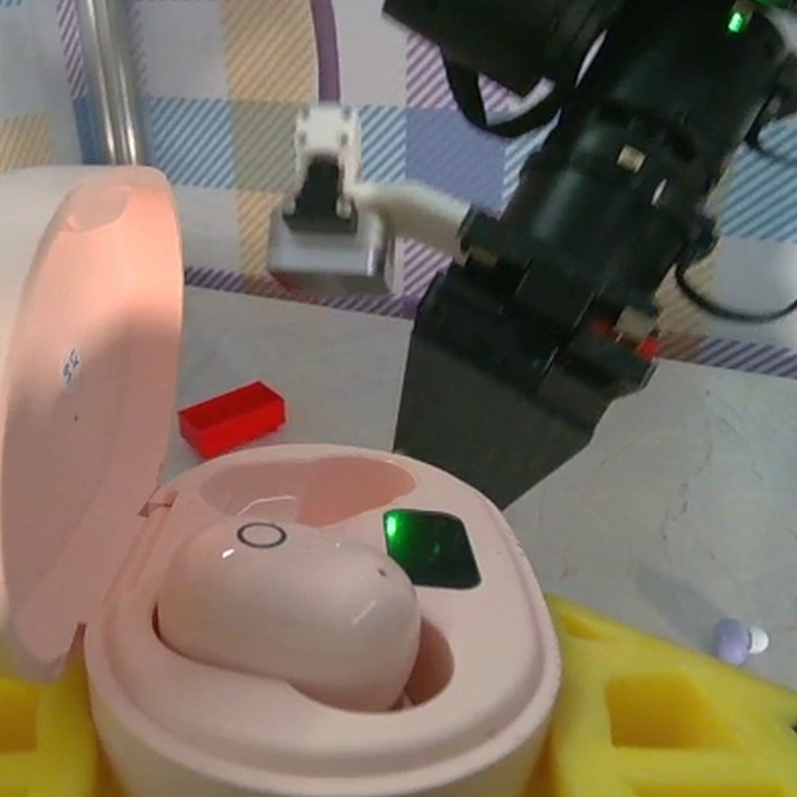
<question>Estimate depth: the red block at (224, 422). Don't use digits.</question>
<answer>Fifty centimetres</answer>
<question>Estimate depth: the pink charging case at (27, 524). Don't use digits.</question>
<answer>Seven centimetres</answer>
<question>Estimate depth: the pink earbud at (293, 603). Don't use digits.</question>
<answer>Six centimetres</answer>
